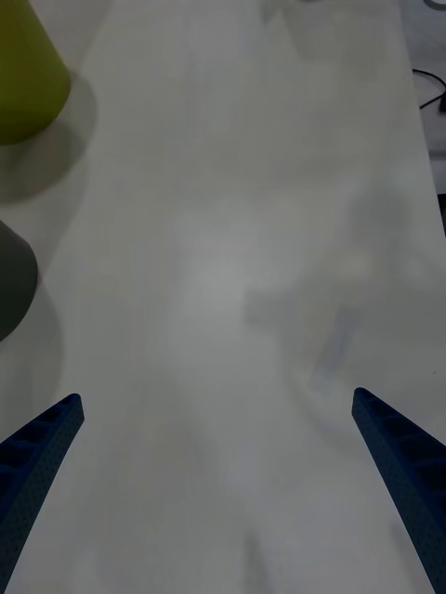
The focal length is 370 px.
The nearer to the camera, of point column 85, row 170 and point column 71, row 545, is point column 71, row 545.
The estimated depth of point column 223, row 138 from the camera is 0.43 meters.
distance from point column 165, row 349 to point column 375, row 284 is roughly 0.21 meters
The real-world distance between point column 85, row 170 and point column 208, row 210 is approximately 0.18 meters.
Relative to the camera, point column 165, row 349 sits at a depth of 0.36 meters.
